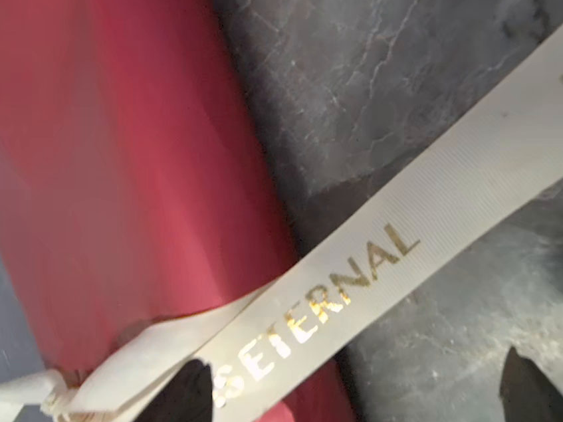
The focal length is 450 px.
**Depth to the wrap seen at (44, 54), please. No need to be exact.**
16 cm.

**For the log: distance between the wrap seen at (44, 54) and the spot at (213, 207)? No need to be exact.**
8 cm.

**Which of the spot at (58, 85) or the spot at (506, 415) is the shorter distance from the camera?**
The spot at (506, 415).

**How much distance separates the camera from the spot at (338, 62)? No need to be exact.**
13 cm.

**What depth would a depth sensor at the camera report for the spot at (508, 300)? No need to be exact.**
12 cm.

